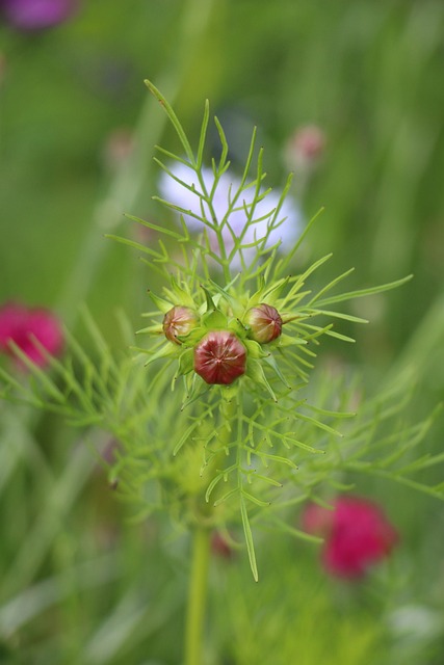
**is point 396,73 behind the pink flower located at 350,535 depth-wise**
Yes

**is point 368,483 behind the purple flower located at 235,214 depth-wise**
Yes

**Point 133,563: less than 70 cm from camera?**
Yes

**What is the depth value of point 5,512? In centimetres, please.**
43.9

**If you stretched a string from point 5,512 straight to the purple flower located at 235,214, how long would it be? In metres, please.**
0.126

